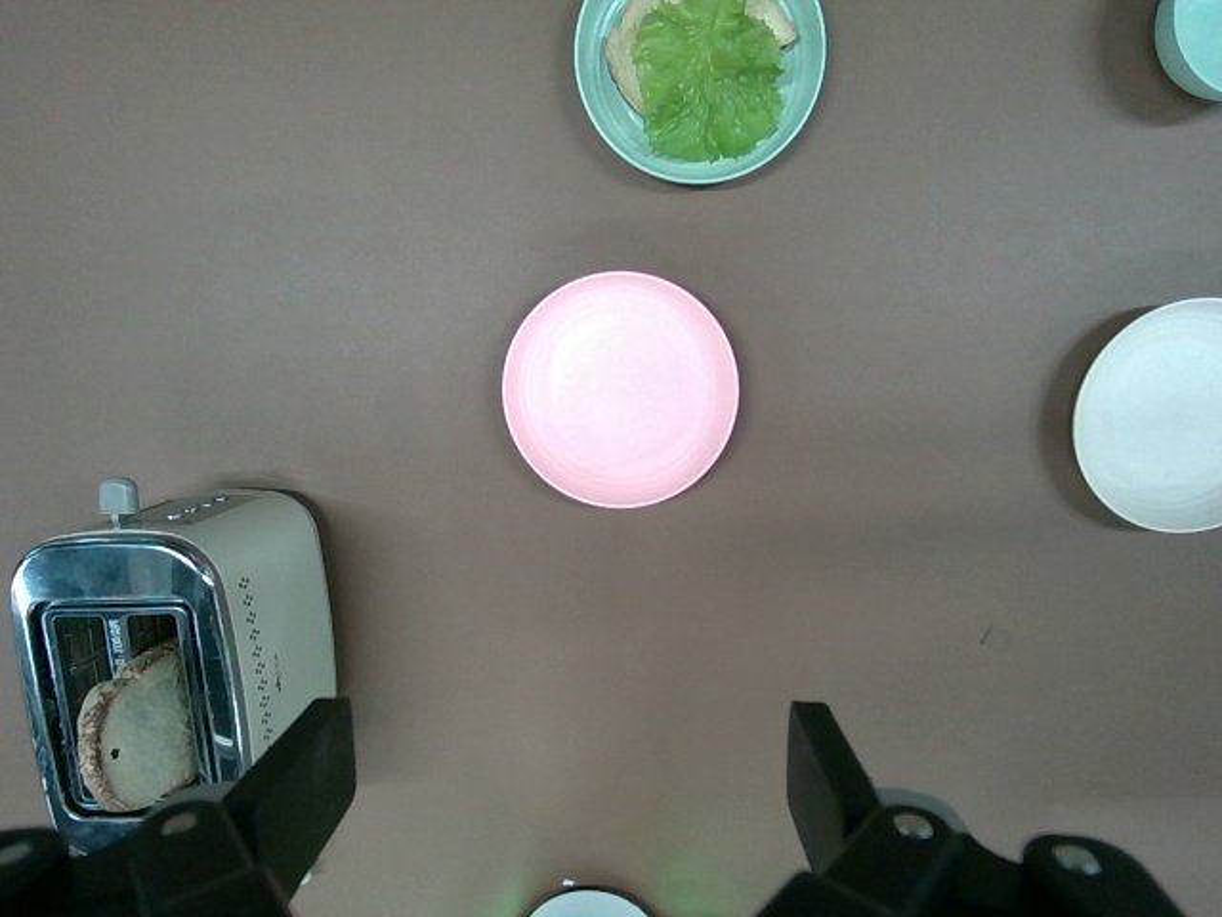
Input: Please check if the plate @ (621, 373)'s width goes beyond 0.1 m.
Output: Yes.
